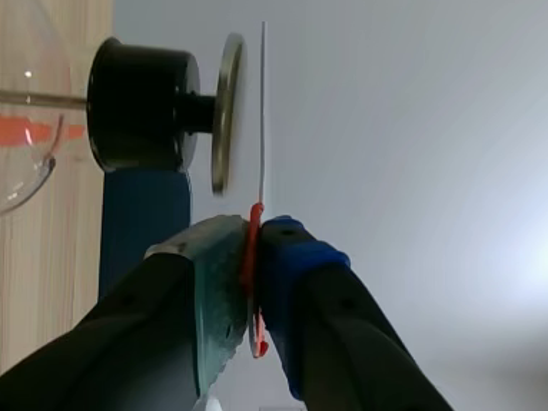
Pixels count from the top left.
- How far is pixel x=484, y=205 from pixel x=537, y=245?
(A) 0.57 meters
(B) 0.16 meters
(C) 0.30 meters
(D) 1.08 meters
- (C)
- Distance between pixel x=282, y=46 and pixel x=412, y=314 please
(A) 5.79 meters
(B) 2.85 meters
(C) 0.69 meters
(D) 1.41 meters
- (D)
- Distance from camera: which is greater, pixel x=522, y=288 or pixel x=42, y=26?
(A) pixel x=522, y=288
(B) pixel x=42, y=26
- (A)
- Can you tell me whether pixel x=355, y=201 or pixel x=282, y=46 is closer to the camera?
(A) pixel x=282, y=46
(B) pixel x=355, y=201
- (A)
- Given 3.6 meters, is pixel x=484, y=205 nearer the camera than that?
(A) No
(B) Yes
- (B)
